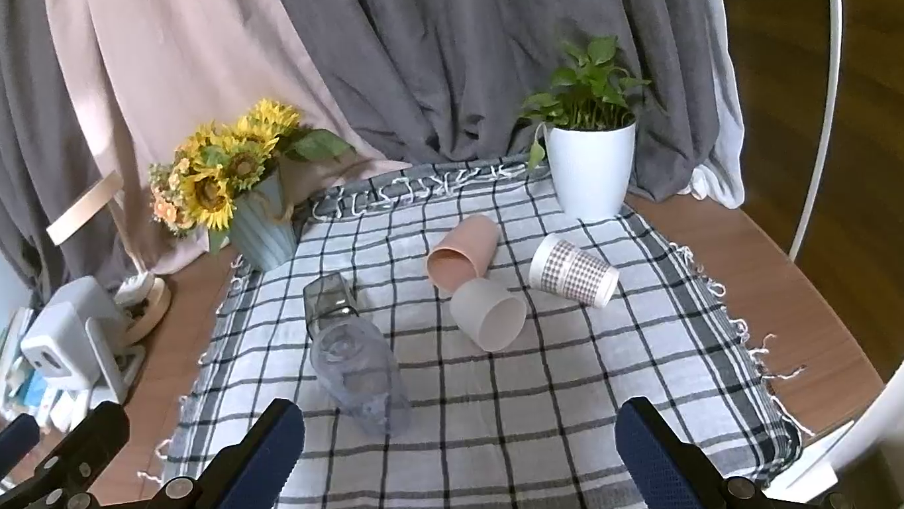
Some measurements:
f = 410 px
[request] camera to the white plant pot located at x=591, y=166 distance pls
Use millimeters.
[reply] 535 millimeters
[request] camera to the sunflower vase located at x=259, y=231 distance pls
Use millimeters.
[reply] 613 millimeters
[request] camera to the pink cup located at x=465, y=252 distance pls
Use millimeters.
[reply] 492 millimeters
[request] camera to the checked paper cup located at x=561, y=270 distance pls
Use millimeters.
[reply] 458 millimeters
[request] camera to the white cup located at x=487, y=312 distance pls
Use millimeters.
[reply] 415 millimeters
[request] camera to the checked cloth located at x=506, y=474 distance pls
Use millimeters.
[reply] 342 millimeters
